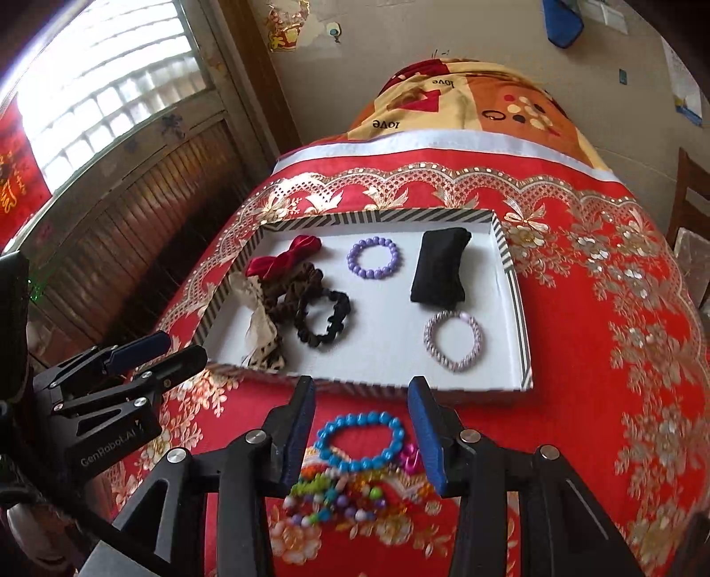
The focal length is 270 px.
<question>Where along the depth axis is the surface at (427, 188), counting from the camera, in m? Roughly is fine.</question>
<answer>0.37</answer>
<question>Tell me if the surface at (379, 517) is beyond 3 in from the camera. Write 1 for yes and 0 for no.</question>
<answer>1</answer>
